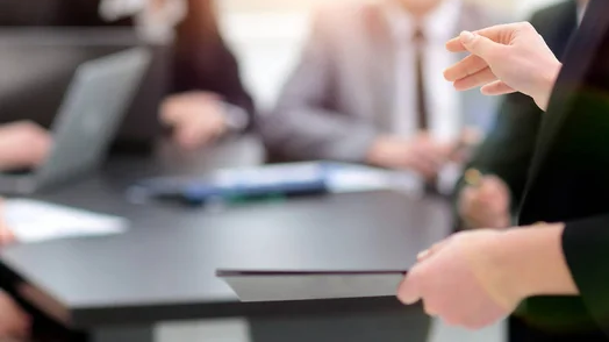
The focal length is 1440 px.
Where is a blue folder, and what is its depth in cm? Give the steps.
Pixel: (241, 183)
Endpoints: (129, 192), (336, 166)
Size in pixels = √((336 - 129)² + (192 - 166)²) = 209 px
Physical size ≈ 36.1 cm
Distance from the camera = focal length · physical size / size in pixels = 1440 · 36.1 / 209 = 248.7 cm
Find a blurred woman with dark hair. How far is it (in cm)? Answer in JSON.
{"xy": [162, 2], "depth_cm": 339.9}
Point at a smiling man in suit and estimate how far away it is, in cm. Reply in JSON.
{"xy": [388, 52], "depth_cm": 300.0}
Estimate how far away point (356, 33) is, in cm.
305.1
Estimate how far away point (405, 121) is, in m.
2.981
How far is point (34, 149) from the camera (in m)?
2.564
